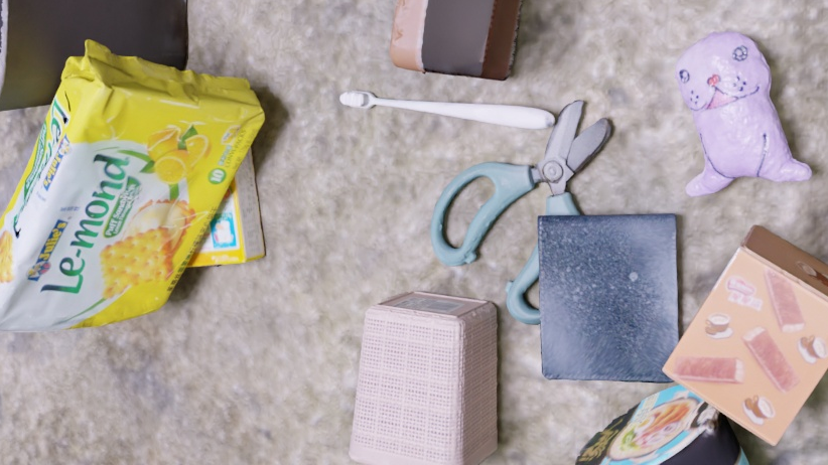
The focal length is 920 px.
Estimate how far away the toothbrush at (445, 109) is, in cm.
70.1
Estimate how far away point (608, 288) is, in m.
0.639
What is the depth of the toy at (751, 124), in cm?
61.2
